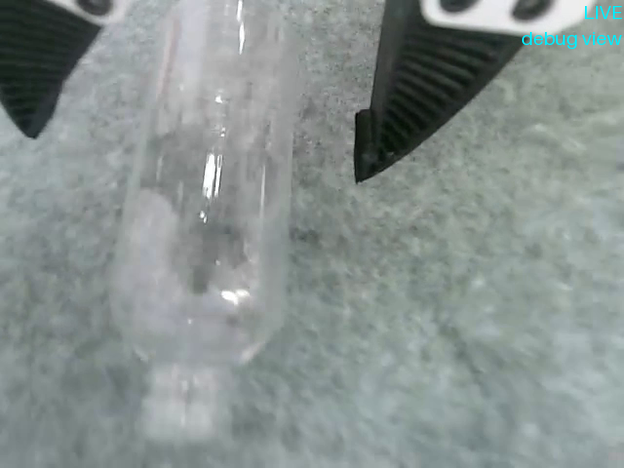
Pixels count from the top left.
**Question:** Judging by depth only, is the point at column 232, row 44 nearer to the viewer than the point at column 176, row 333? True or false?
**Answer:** false

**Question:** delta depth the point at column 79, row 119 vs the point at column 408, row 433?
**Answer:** approx. 1.4 inches

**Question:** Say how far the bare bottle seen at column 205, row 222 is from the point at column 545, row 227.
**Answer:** approx. 4.2 inches

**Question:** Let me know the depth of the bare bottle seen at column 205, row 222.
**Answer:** approx. 5.5 inches

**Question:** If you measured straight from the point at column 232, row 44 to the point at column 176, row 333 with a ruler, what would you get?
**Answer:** approx. 4.2 inches

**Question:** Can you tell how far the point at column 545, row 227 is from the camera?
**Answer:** approx. 5.4 inches

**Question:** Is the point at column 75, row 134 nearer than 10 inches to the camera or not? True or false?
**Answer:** true

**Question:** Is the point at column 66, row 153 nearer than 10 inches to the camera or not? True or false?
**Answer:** true

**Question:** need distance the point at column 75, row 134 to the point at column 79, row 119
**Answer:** approx. 0.2 inches

